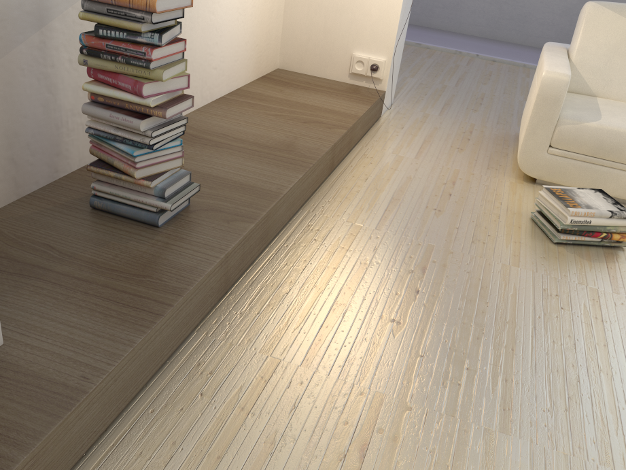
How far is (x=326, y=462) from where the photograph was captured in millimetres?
1366

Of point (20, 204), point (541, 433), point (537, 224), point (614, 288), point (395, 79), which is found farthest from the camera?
point (395, 79)

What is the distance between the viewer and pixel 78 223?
183cm

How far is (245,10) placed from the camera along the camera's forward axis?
10.3ft

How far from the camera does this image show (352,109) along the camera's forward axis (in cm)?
324

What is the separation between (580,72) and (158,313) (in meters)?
2.77

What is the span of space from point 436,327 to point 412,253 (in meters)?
0.45

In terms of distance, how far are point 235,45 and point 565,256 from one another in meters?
1.92

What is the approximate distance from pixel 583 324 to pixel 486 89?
10.3 ft

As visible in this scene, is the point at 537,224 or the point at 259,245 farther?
the point at 537,224

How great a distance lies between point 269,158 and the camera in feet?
8.13

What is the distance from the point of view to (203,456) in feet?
4.39

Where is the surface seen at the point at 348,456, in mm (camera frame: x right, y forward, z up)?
(81, 1390, -507)

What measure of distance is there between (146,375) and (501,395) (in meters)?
0.94

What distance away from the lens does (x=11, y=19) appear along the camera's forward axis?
169cm

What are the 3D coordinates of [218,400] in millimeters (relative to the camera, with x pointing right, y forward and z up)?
(-233, 1490, -407)

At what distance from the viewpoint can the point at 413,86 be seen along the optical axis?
4543mm

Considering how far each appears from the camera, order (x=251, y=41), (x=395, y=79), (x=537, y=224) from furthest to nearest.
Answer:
(x=395, y=79) > (x=251, y=41) > (x=537, y=224)

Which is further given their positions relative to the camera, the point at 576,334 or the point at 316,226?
the point at 316,226

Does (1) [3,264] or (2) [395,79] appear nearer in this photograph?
(1) [3,264]

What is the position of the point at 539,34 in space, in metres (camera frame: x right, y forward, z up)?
(2.49, 6.60, 2.20)

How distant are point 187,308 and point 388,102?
2.61 meters

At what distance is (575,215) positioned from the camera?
2.42m
